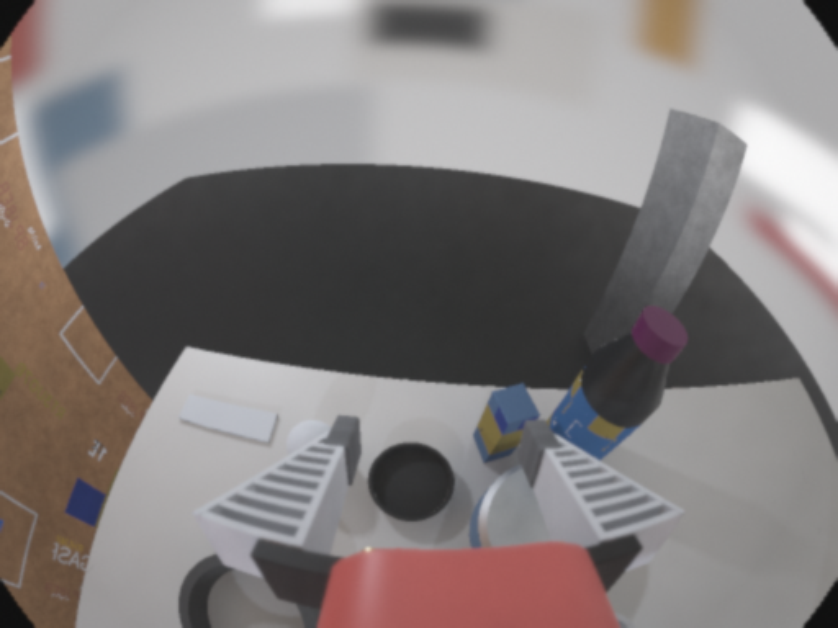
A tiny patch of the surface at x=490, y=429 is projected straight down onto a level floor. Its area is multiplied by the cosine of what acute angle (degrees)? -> 90
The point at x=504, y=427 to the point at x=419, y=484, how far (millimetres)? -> 74
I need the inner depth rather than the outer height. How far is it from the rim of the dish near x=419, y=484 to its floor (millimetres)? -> 8
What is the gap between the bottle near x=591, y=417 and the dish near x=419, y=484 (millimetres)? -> 69
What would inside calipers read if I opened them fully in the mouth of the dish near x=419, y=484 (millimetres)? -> 53
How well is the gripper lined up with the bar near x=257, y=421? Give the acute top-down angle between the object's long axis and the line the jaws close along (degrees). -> 1
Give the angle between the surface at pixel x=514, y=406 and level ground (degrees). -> 0
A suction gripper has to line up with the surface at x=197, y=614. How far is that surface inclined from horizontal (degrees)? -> 89
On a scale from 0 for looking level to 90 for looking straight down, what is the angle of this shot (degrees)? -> 42
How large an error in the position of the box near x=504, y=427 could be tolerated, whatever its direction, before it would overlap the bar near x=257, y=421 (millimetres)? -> 155
